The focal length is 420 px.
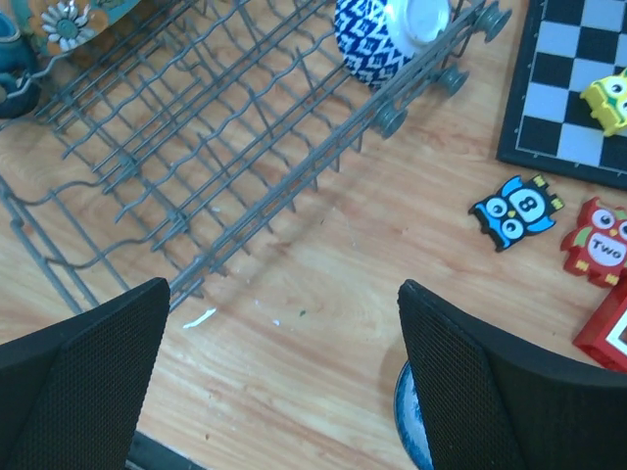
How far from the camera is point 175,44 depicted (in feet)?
1.52

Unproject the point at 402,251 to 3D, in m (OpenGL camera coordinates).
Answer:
(0.081, -0.015, -0.393)

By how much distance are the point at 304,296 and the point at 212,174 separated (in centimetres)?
15.3

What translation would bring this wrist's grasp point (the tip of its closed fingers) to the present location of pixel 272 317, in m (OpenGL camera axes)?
(-0.026, -0.057, -0.236)

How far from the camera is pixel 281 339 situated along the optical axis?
0.38 m

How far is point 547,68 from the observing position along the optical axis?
40.6cm

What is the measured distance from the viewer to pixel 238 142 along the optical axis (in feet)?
1.41

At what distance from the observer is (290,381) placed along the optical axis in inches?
14.61

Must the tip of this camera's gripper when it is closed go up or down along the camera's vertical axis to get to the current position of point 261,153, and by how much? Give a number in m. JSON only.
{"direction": "up", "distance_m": 0.100}

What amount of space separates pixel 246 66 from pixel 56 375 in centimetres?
41.8

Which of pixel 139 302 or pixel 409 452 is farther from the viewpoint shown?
pixel 409 452

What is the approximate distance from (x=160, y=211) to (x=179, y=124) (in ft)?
0.31

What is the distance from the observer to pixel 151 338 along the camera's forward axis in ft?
0.43

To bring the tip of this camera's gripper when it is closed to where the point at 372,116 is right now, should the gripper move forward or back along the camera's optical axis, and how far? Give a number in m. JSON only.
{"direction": "forward", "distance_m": 0.188}

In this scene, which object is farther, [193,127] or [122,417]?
[193,127]

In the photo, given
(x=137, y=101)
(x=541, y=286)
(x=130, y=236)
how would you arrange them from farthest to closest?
(x=137, y=101) → (x=130, y=236) → (x=541, y=286)

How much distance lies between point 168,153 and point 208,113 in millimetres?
59

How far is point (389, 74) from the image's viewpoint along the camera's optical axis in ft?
1.26

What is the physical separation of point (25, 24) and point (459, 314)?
18.36 inches

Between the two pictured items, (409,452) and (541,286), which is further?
(541,286)

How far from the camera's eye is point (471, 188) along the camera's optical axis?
40.4 cm

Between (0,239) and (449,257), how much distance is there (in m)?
0.45

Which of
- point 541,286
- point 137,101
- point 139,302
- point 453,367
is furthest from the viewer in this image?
point 137,101

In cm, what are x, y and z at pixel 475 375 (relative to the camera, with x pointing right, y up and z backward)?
(3.3, -2.8, -8.6)

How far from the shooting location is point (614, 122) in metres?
0.37

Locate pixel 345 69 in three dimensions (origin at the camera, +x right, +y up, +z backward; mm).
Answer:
(33, 174, -440)

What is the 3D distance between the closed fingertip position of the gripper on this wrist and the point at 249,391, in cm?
25.6
